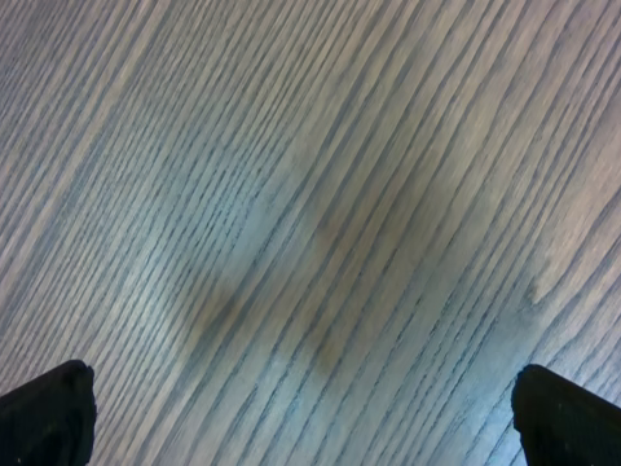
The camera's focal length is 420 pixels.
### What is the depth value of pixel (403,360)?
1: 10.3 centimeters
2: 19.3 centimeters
2

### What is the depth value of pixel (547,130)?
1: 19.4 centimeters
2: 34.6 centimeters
1

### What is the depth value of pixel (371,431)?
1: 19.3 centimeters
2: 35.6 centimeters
1

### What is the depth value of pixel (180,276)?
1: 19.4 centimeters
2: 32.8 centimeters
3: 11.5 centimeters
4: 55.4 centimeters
1

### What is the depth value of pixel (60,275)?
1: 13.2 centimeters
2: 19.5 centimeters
2

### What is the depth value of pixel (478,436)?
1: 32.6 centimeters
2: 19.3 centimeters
2

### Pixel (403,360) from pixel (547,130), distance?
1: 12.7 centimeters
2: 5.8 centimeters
1

